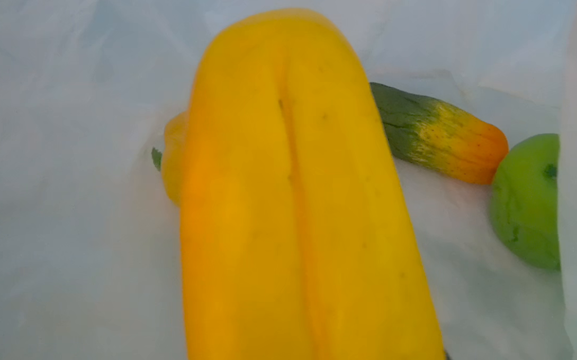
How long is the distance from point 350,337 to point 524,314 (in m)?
0.20

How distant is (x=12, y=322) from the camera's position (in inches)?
9.84

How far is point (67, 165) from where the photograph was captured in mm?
315

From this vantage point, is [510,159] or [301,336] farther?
[510,159]

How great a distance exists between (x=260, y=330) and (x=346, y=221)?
0.02 meters

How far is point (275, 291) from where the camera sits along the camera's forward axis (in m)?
0.07

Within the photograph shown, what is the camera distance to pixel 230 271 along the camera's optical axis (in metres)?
0.07

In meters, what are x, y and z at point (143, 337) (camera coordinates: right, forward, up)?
(-0.083, 0.234, -0.085)

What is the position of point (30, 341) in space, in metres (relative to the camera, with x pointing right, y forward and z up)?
(-0.148, 0.242, -0.086)

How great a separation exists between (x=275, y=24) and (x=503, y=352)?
216 mm

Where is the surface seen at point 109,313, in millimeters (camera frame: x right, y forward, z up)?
(-107, 245, -74)

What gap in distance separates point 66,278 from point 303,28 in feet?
0.81

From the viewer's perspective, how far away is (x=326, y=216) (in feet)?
0.22

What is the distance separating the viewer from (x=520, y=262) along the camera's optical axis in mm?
225

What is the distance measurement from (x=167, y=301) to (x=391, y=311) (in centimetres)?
20.6

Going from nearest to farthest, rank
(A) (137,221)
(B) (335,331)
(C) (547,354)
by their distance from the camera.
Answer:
1. (B) (335,331)
2. (C) (547,354)
3. (A) (137,221)

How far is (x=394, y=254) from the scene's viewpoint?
0.221ft

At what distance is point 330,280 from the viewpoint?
0.07 metres

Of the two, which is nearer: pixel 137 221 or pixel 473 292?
pixel 473 292

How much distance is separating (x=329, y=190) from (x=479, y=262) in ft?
0.67

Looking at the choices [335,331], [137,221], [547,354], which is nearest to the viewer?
[335,331]

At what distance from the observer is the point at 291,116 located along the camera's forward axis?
2.84 inches

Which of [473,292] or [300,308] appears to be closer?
[300,308]
